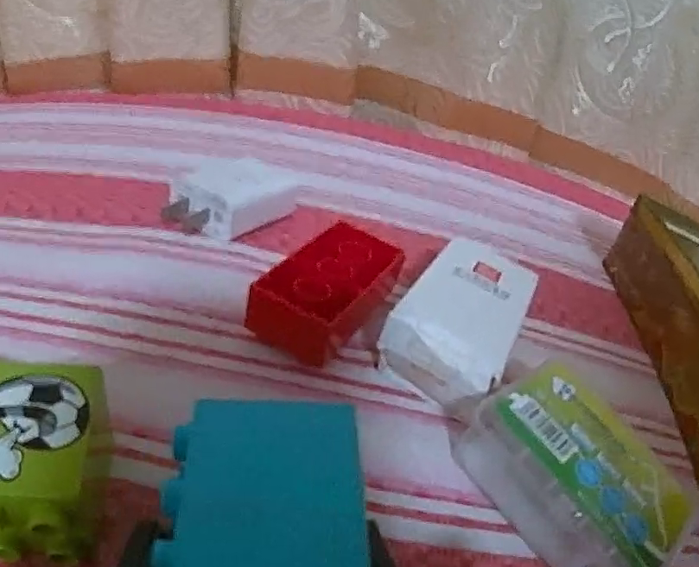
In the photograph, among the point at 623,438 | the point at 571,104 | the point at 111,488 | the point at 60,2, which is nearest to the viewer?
the point at 111,488

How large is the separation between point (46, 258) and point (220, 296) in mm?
77

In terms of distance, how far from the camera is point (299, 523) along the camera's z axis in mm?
93

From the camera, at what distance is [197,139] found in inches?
12.30

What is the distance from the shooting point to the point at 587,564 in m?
0.121

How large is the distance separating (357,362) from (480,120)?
29.9cm

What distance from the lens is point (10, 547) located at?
9.0 cm

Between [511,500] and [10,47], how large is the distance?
0.449m

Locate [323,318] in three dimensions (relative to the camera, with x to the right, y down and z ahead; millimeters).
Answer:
(-8, 11, 170)

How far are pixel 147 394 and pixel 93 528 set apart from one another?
5.2 cm

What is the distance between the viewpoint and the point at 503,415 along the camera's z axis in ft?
0.468

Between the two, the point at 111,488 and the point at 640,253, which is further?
the point at 640,253

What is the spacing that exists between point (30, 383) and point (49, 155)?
0.710ft

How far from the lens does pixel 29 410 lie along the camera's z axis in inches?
3.94

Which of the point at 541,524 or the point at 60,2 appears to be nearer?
the point at 541,524

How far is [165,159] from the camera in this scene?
0.284 m

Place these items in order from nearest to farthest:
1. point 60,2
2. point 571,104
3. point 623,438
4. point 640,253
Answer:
1. point 623,438
2. point 640,253
3. point 60,2
4. point 571,104

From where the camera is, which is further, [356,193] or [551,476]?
[356,193]

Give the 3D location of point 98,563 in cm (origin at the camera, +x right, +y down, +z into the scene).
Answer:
(-6.0, 6.6, 10.3)

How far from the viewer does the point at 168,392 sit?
0.499 ft

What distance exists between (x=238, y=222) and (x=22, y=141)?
18.4 cm

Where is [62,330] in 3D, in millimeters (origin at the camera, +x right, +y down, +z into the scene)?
(-98, 13, 163)

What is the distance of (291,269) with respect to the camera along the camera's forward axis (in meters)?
0.182
